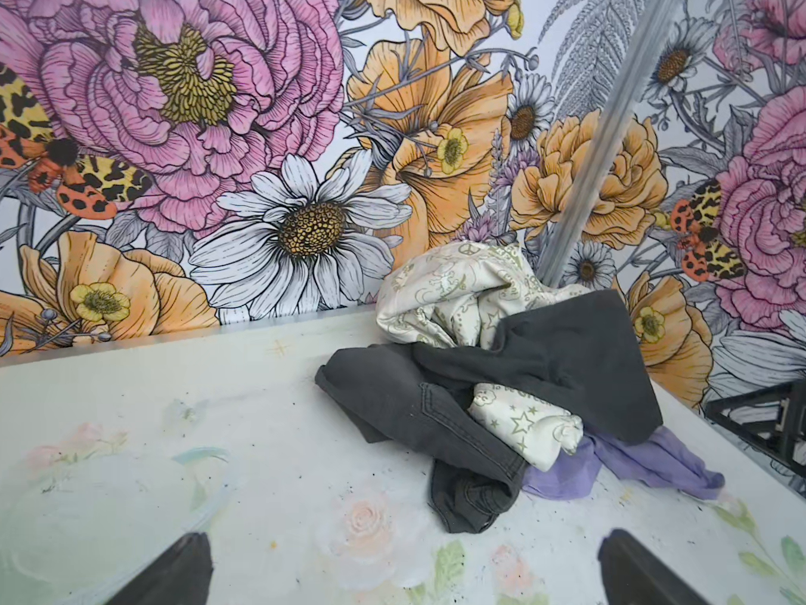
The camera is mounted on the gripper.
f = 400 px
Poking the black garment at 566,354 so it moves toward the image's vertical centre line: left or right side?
right
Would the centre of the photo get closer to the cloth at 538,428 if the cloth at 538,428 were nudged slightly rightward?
no
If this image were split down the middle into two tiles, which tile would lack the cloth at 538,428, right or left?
left
